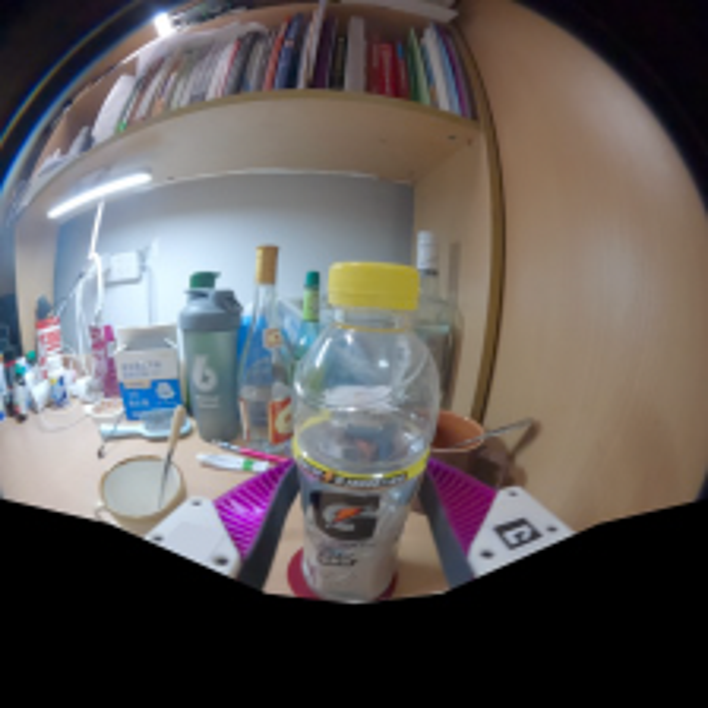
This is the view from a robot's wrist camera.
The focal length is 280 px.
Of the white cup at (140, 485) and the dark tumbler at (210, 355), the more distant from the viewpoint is the dark tumbler.
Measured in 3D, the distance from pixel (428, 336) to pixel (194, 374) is 32.1 cm.
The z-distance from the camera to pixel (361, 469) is 9.2 cm.
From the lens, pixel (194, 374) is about 33.6 cm away.
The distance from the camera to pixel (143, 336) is 37.0 cm.
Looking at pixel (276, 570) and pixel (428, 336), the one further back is pixel (428, 336).
